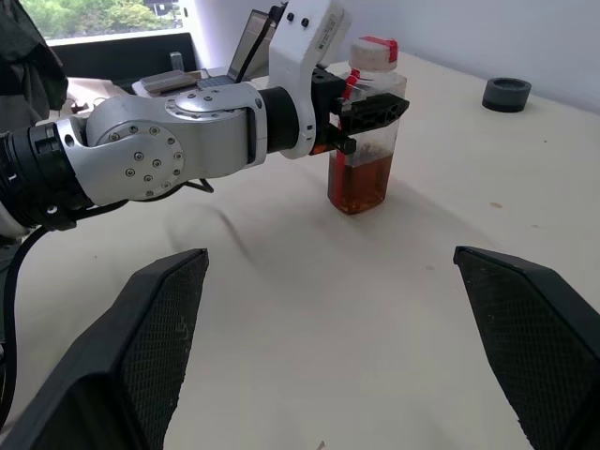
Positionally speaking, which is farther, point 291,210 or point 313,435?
point 291,210

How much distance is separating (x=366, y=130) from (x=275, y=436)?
0.790ft

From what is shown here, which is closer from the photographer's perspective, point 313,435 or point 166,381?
point 166,381

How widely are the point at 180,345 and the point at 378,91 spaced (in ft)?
0.930

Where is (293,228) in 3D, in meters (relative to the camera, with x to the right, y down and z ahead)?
(-0.002, 0.002, 0.372)

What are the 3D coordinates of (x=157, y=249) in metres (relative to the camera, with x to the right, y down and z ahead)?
(-0.134, 0.023, 0.355)

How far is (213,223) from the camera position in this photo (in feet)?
1.256

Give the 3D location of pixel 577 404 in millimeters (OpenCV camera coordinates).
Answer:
(47, 29, 61)

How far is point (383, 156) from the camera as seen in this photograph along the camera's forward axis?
1.173 feet

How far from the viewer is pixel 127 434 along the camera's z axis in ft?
0.199

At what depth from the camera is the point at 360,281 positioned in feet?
1.022

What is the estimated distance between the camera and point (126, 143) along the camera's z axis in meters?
0.234

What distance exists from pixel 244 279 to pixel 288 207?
0.367 feet

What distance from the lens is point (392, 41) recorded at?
12.24 inches

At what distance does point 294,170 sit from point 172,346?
0.396 meters

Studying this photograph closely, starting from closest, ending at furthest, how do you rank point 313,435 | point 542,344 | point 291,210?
point 542,344, point 313,435, point 291,210

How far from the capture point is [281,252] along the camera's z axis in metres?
0.344

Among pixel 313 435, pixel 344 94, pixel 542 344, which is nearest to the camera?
pixel 542 344

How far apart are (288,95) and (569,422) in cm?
26.7

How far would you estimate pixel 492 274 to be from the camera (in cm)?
8.6

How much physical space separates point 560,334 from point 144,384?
0.239ft

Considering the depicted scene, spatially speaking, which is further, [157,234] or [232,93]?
[157,234]

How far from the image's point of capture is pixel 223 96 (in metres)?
0.267
